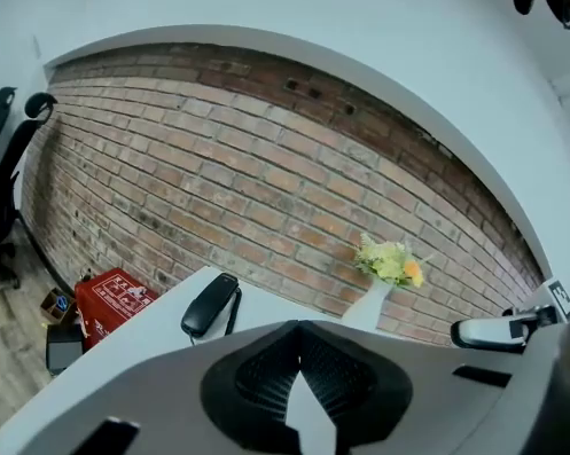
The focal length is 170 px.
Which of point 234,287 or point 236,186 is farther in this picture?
point 236,186

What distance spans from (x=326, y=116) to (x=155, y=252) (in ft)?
2.295

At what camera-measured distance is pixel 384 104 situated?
42.9 cm

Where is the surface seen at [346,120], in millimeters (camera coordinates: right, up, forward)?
(177, 315, 447)

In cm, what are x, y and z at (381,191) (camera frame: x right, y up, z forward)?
(28.3, 10.8, 46.6)

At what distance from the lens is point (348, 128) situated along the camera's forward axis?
17.73 inches

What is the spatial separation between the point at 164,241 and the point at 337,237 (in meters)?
0.555

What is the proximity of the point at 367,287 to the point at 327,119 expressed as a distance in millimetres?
527

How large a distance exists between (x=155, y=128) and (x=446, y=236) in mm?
1070

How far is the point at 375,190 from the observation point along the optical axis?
467 mm

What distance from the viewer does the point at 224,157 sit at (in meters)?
0.480

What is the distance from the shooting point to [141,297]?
468 mm

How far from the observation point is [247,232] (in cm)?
49.9

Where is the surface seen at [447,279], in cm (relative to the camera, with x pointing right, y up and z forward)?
(61.1, -18.8, 47.9)

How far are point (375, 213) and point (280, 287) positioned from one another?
36.4cm

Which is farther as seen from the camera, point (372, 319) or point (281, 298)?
point (281, 298)

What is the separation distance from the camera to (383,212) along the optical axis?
47.2 centimetres

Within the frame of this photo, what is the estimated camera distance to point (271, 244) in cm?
49.9

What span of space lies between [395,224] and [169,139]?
766mm

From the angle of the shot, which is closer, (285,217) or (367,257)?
(367,257)

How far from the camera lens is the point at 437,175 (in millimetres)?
444
